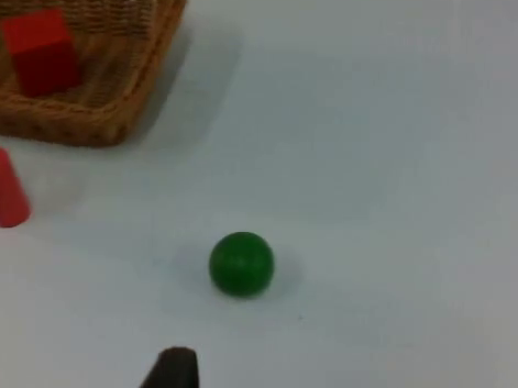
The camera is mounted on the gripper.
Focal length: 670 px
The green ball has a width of 0.043 meters.
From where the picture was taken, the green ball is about 0.434 meters away.
